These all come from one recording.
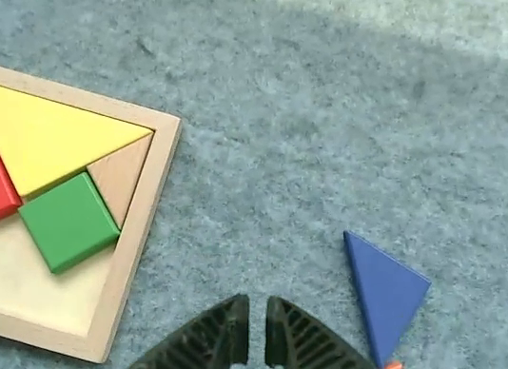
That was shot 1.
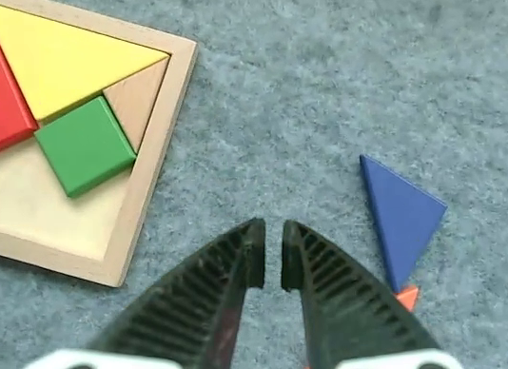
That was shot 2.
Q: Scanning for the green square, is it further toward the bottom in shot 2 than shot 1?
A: no
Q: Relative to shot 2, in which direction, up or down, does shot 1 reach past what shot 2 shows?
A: up
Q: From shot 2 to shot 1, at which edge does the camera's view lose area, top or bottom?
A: bottom
